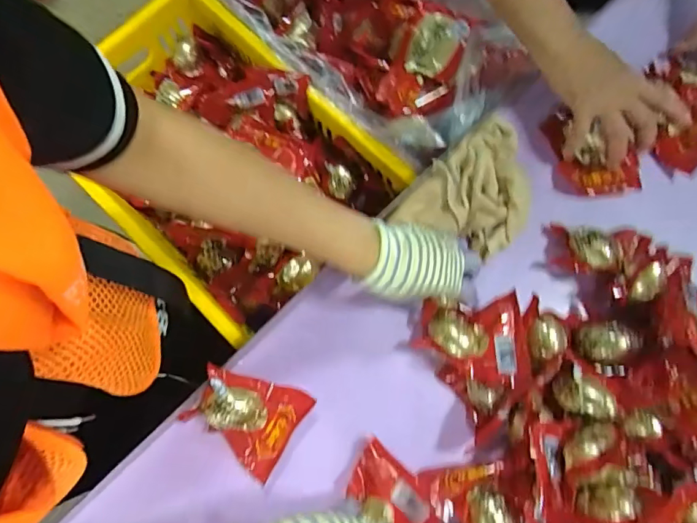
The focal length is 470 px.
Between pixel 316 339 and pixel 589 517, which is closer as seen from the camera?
pixel 589 517

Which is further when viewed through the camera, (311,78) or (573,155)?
(311,78)

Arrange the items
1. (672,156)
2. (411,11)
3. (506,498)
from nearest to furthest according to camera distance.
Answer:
1. (506,498)
2. (672,156)
3. (411,11)

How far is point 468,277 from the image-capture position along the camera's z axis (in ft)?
1.587

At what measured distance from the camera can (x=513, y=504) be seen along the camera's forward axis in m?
0.451

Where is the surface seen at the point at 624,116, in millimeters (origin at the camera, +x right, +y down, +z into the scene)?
(299, -157, 507)

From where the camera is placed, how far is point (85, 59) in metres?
0.255

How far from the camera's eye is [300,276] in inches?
22.97

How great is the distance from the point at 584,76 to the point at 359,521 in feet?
1.616

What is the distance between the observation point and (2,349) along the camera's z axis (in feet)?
0.741

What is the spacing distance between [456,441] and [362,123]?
1.256 ft

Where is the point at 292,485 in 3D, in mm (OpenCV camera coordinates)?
(-57, 229, 478)

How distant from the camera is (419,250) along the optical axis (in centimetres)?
45.5

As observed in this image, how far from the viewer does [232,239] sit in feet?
2.000

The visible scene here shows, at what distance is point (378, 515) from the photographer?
0.439 m

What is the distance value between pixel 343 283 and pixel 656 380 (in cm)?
32.9

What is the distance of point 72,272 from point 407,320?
0.352 meters

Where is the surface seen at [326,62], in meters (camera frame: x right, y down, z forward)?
(-0.028, -0.253, 0.594)

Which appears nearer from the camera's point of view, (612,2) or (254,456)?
(254,456)

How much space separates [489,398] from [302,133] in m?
0.425

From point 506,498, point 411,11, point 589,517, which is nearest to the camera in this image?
point 589,517

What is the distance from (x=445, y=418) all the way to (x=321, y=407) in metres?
0.133

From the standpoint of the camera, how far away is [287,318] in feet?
1.708
